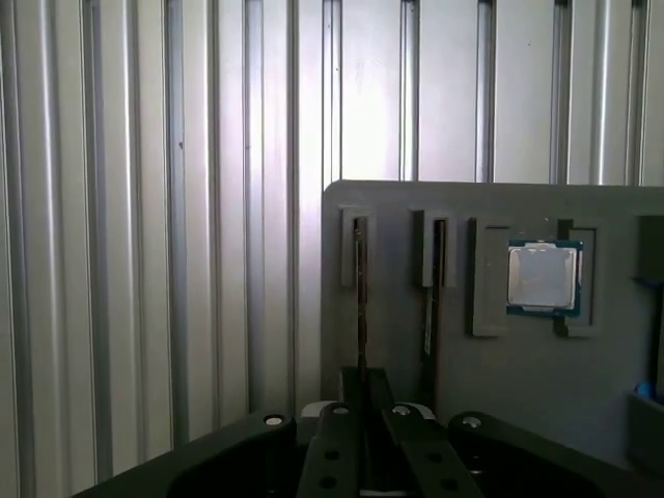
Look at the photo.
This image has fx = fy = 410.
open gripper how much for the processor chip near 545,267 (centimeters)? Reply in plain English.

For the processor chip near 545,267, the width is 3.3 centimeters.

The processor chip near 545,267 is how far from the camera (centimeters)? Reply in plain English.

The distance from the camera to the processor chip near 545,267 is 19.7 centimeters.

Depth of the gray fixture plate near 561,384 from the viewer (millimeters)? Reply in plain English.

Measured from the camera, the gray fixture plate near 561,384 is 210 millimeters away.

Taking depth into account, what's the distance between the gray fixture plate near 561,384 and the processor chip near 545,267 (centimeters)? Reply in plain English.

The gray fixture plate near 561,384 and the processor chip near 545,267 sit about 6.5 centimeters from each other.

